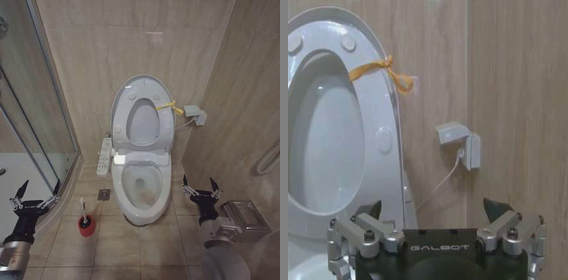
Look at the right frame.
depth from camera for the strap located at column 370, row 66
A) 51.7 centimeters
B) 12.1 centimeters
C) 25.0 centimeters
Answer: A) 51.7 centimeters
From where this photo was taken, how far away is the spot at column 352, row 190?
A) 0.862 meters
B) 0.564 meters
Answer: B) 0.564 meters
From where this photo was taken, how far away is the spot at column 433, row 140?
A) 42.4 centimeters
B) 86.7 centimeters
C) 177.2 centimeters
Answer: B) 86.7 centimeters
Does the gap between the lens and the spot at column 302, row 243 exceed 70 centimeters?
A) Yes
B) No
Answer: B) No
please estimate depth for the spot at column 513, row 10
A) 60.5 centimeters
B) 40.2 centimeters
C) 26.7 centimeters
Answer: A) 60.5 centimeters
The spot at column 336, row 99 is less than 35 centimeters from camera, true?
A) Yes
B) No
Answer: B) No
